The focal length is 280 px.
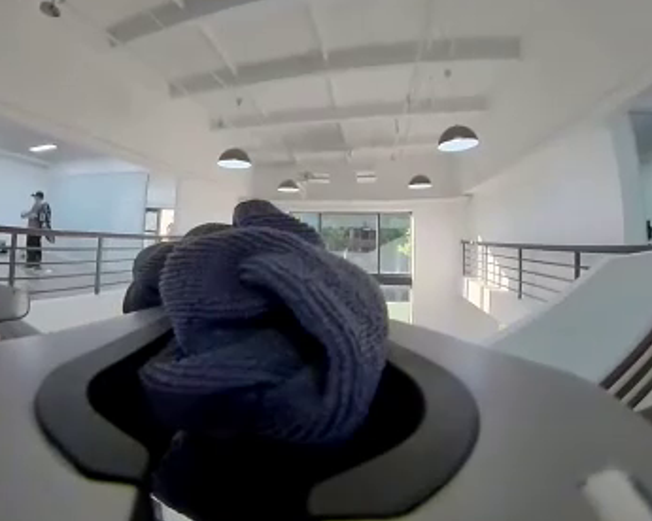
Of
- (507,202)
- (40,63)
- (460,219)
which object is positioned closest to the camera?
(40,63)

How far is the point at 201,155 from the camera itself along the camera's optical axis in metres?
4.842

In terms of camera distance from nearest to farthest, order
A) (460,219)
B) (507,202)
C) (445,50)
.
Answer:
(445,50)
(507,202)
(460,219)

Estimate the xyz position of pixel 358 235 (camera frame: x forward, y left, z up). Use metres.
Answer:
(7.138, -0.790, 0.603)

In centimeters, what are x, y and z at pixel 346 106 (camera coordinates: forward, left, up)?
(445.7, -45.0, 257.8)

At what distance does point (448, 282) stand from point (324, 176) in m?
3.759

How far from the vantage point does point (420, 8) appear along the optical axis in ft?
7.861

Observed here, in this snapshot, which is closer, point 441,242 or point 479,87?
point 479,87

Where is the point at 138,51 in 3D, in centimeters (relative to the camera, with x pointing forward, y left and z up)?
(240.7, 229.8, 253.7)

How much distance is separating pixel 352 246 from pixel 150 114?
5.356 m

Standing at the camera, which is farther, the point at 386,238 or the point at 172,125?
the point at 386,238

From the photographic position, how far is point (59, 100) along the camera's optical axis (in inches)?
78.44

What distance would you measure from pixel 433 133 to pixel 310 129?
2.482 m

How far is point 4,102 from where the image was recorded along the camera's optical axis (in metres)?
1.402

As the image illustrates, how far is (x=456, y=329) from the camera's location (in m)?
6.874

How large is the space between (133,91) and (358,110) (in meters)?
3.675

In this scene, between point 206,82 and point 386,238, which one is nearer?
point 206,82

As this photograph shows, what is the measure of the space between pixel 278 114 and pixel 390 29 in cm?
252.9

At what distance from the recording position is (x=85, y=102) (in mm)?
2347

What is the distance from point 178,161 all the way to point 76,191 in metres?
3.406

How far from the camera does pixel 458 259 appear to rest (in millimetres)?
6612

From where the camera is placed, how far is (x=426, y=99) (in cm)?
415.6

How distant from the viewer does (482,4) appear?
231.8 centimetres
